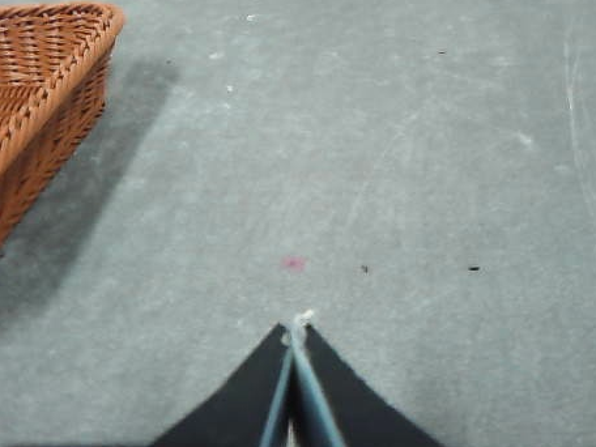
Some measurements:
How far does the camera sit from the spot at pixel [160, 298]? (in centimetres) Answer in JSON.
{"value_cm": 28.9}
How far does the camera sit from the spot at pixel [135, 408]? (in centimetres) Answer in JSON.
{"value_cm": 24.4}
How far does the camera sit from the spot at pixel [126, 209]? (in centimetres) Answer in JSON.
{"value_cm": 34.3}
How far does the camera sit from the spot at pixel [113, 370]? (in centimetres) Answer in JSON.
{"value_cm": 25.9}
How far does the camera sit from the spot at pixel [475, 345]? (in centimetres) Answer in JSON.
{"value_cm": 25.4}
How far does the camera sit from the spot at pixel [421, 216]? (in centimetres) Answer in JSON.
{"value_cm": 32.0}
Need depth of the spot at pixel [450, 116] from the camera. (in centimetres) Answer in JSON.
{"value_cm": 39.2}
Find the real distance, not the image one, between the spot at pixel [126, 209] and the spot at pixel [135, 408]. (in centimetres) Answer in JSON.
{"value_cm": 13.4}
